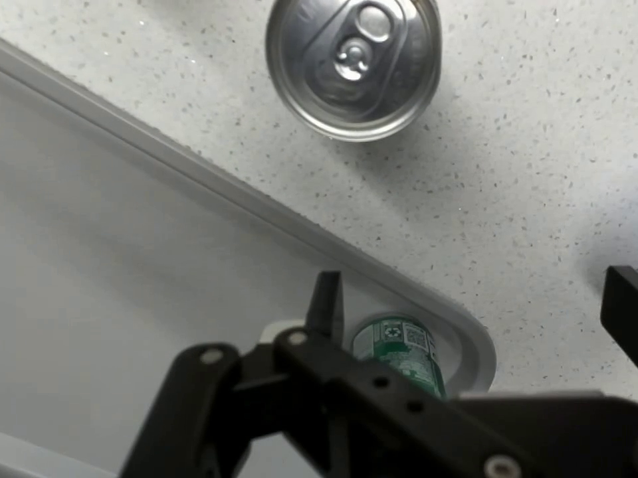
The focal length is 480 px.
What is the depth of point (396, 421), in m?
0.08
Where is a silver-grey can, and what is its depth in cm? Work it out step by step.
Location: (355, 48)
Edge pixels: (270, 71), (439, 71)
Apparent size = 439 - 270 = 169 px
True size ≈ 5.2 cm
Depth = focal length · true size / apparent size = 480 · 5.2 / 169 = 14.8 cm
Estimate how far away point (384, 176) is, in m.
0.28
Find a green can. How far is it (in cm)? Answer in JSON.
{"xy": [393, 340], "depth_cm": 28.7}
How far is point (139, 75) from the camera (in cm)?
24.7
